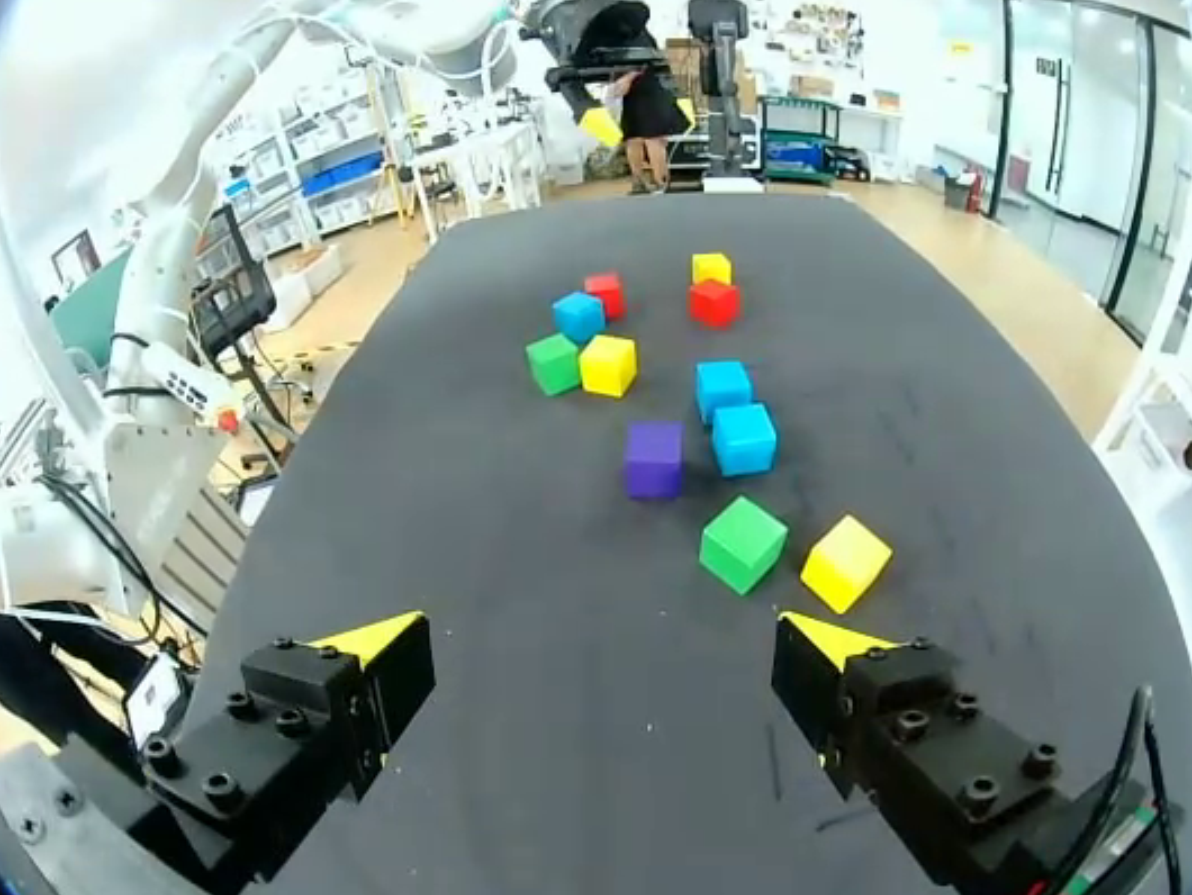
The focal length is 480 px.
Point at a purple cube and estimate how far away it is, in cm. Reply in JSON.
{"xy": [653, 446], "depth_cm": 25.8}
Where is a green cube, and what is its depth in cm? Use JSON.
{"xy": [743, 543], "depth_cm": 21.1}
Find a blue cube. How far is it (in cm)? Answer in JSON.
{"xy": [743, 437], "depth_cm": 25.9}
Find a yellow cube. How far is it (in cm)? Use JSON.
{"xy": [846, 561], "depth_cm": 19.6}
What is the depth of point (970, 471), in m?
0.257
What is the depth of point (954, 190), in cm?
307.6
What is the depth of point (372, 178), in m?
3.381
